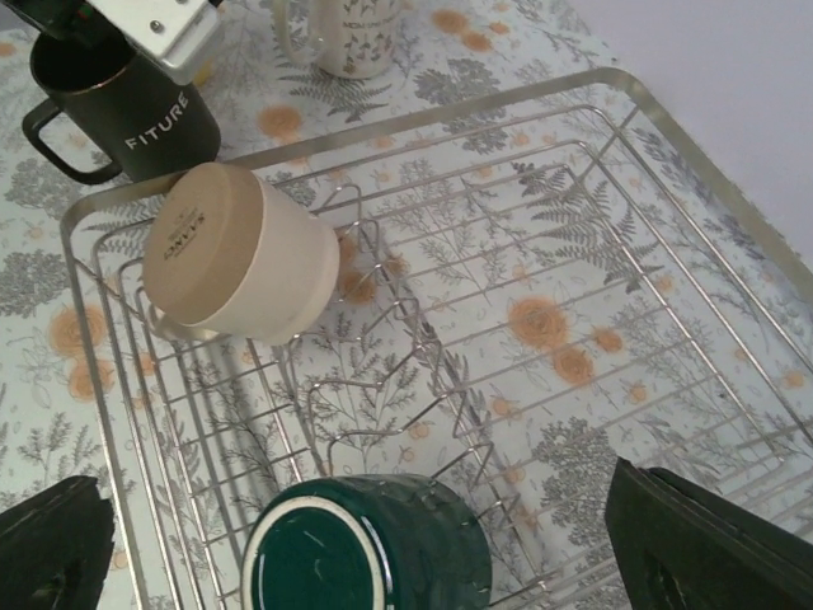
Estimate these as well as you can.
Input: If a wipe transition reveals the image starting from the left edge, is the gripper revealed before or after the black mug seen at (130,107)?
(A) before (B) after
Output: (B) after
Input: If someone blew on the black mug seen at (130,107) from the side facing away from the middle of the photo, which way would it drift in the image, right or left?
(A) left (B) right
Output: (B) right
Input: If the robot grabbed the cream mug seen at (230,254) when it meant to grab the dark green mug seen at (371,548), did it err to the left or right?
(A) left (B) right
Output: (A) left
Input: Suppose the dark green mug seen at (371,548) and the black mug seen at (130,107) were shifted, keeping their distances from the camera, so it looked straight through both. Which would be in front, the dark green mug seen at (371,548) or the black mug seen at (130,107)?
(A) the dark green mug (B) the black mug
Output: (A) the dark green mug
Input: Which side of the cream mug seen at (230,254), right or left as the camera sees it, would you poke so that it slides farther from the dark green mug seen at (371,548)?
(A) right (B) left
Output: (A) right
